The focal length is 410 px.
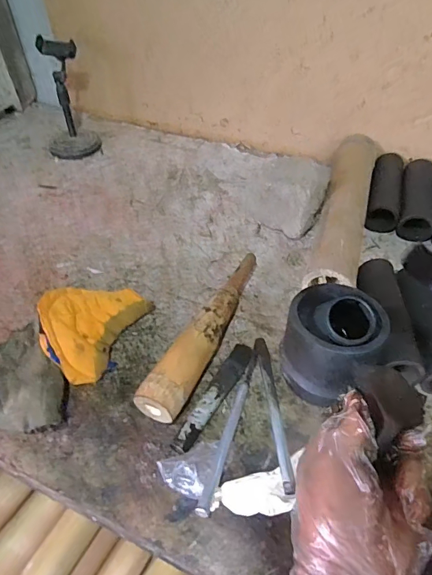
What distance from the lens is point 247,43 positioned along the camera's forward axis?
2.482 ft

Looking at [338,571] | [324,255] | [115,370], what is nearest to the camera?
[338,571]

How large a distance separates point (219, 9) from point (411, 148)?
1.417ft

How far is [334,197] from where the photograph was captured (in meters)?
0.66

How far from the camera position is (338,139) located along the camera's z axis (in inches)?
31.92

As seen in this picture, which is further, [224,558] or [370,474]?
[224,558]

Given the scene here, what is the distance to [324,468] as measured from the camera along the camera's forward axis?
0.28 metres

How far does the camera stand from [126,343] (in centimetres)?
54.1

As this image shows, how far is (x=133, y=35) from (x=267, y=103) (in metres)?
0.31

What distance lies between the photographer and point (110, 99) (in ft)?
3.21

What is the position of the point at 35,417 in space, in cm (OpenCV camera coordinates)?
(-19.0, 13.6, 43.0)

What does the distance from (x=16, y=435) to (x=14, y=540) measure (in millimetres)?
466

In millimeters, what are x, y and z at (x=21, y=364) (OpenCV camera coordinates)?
(-233, 92, 490)

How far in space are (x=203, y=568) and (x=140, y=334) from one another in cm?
27.9

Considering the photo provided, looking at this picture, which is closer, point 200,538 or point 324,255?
point 200,538

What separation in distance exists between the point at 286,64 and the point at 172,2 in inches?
9.50

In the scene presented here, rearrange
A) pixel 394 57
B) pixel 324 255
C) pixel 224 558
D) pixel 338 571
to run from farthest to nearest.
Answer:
pixel 394 57
pixel 324 255
pixel 224 558
pixel 338 571

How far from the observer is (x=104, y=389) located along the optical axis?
0.49 meters

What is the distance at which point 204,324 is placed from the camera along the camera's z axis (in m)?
0.50

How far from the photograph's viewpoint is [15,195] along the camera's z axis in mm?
780

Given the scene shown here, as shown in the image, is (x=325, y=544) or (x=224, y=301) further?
(x=224, y=301)

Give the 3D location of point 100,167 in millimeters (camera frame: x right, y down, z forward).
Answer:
(-239, -247, 846)

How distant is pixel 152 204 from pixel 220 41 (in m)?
0.33
